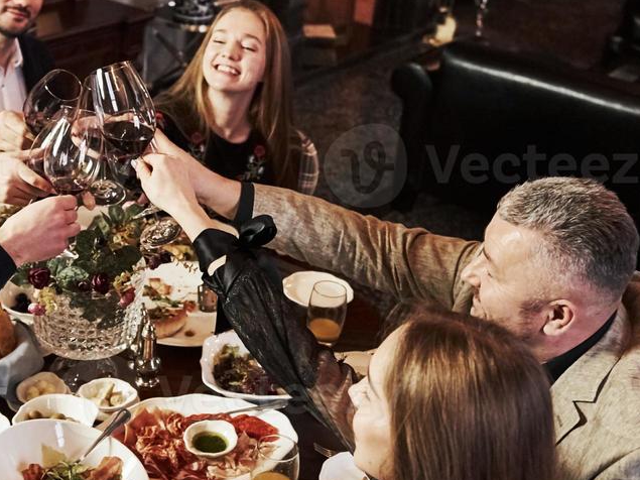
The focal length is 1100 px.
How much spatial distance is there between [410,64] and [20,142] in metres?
2.49

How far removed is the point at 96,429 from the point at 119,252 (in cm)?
28

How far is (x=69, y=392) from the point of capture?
1.83m

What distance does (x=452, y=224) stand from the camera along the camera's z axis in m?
4.62

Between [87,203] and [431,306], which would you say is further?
[87,203]

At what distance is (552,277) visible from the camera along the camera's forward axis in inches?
62.7

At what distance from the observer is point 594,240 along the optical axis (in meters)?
1.59

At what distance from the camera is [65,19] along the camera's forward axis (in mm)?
4321

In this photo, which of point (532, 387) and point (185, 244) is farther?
point (185, 244)

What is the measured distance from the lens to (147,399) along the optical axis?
1.84 meters

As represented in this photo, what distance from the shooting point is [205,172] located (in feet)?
6.83

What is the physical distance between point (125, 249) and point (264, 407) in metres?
0.38

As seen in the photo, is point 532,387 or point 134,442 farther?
point 134,442

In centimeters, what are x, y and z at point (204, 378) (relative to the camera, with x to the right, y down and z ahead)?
(-20, 24, 192)

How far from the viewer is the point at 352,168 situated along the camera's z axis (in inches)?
193

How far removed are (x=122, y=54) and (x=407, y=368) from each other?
354 cm

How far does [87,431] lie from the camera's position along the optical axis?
1.68m

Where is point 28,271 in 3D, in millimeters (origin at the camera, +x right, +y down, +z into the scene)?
(-477, 53, 1761)

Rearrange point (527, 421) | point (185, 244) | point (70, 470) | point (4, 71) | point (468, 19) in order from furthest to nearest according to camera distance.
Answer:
point (468, 19) > point (4, 71) > point (185, 244) > point (70, 470) > point (527, 421)

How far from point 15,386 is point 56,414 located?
123 mm

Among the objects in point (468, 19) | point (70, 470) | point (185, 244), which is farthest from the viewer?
point (468, 19)

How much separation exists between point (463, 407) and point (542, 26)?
6764 millimetres

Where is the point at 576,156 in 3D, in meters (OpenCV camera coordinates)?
(0.90, -0.30, 4.05)
